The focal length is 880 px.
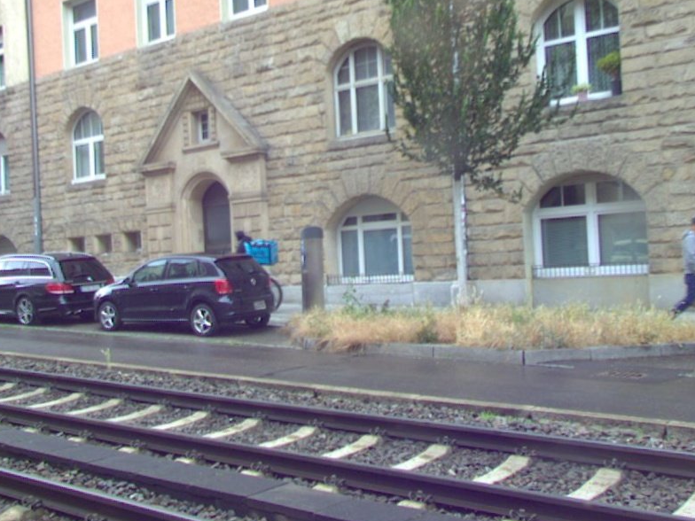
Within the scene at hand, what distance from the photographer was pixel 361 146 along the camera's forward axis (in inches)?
737

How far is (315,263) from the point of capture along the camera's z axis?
54.7 ft

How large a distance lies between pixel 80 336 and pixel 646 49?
1142cm

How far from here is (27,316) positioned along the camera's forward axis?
1798 centimetres

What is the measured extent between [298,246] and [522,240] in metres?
5.27

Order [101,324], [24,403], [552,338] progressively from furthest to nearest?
[101,324], [552,338], [24,403]

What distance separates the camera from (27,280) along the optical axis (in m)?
18.3

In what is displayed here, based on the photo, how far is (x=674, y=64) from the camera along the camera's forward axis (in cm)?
1518

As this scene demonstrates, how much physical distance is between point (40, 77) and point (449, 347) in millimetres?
17865

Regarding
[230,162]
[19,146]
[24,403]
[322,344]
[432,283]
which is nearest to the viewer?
[24,403]

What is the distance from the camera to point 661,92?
15.3 m

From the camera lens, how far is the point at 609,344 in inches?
474

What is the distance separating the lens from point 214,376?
10.7m

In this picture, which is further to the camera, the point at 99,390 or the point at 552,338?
the point at 552,338

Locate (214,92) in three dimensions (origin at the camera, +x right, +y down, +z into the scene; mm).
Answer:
(-3206, -3922, 21051)

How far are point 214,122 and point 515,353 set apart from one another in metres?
11.6

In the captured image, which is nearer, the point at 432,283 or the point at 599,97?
the point at 599,97

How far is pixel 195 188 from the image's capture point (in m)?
21.8

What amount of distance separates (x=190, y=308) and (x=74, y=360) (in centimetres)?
336

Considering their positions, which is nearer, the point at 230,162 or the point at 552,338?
the point at 552,338

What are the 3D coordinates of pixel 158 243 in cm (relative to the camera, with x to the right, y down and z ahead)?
(-484, -43, 2216)

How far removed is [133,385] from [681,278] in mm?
8098

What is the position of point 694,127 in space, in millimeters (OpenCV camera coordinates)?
(5591, -2120, 15040)
